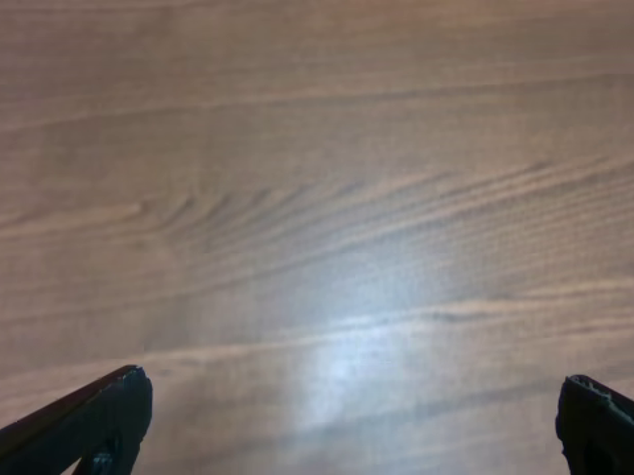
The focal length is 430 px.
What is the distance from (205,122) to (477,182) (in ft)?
0.823

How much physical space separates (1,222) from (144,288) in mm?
122

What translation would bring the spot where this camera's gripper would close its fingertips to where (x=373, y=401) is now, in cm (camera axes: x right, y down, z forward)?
(3.4, 8.8, 22.0)

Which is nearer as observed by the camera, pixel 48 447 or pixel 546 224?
pixel 48 447

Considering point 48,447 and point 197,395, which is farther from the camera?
point 197,395

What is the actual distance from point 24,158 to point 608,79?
567 millimetres

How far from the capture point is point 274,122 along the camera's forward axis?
1.291 feet

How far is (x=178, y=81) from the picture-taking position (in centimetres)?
40.3

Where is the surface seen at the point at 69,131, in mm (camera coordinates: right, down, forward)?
(-207, -89, 379)

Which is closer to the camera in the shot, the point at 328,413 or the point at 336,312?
the point at 328,413

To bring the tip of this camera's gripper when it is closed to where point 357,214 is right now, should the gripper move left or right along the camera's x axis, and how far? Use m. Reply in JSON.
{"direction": "right", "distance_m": 0.027}

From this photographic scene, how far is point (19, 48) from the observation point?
0.405m

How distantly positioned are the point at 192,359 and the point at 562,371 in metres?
0.289

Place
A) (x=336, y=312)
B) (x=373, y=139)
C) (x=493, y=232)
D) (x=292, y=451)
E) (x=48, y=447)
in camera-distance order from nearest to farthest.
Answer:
(x=48, y=447) → (x=292, y=451) → (x=336, y=312) → (x=493, y=232) → (x=373, y=139)

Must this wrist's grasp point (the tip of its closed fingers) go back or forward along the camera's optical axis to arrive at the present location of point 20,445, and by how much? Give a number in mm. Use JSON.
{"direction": "back", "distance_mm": 30}

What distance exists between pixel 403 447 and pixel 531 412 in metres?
0.105

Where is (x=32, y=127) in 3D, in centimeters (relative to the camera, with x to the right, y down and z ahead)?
(-23.6, -9.2, 37.8)

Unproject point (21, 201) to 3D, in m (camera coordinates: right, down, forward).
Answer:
(-0.229, -0.028, 0.355)

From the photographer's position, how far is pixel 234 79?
407mm

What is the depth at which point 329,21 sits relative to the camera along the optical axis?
0.439 meters

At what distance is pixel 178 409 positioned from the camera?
1.011ft

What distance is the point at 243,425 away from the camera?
12.06 inches

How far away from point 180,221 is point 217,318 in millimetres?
86

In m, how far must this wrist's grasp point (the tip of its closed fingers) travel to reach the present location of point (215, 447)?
0.246

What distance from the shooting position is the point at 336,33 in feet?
1.423

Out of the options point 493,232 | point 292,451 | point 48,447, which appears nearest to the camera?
point 48,447

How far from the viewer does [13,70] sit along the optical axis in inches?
15.62
